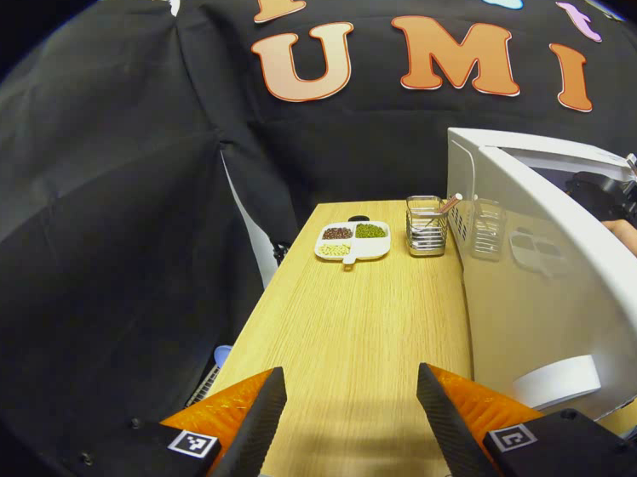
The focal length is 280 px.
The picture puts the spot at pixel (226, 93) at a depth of 78 cm.
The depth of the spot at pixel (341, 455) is 20 cm.
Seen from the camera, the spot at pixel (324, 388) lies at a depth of 29 cm.
